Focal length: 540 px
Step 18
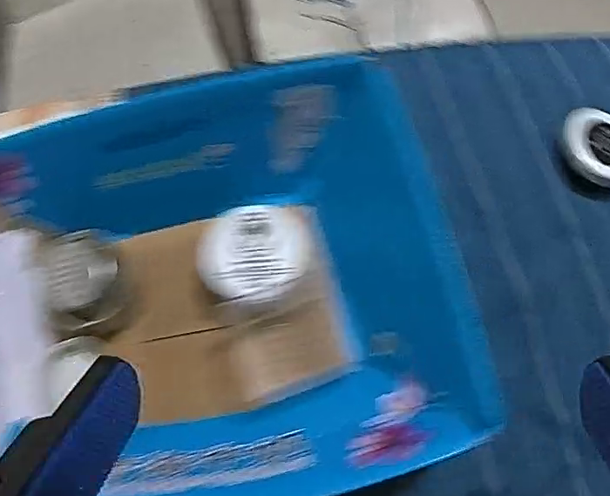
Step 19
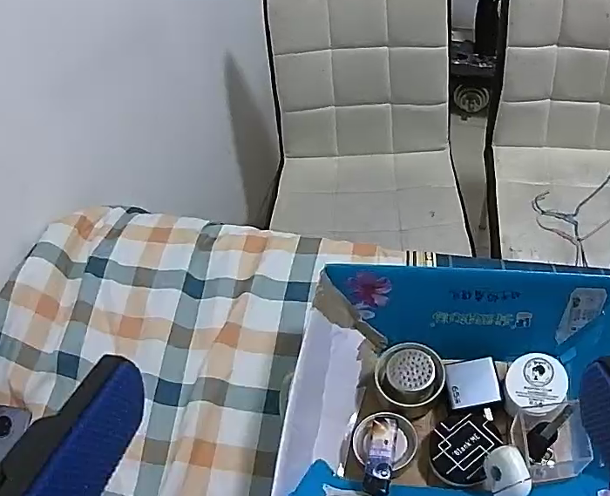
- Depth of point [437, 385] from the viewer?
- about 49.9 centimetres
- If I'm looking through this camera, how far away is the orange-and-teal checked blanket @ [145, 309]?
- about 63.7 centimetres
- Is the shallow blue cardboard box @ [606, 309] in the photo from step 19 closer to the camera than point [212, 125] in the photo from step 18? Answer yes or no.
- no
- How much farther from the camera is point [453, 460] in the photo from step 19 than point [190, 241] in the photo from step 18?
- 6.2 centimetres
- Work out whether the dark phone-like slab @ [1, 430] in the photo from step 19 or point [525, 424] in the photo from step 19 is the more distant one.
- the dark phone-like slab @ [1, 430] in the photo from step 19
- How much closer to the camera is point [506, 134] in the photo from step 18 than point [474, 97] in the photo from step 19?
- 142.9 centimetres
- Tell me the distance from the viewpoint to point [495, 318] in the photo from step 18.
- about 38.2 centimetres
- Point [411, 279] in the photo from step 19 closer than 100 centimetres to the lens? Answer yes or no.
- yes
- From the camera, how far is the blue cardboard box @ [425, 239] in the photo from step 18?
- about 29.7 centimetres
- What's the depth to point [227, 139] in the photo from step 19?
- about 129.2 centimetres
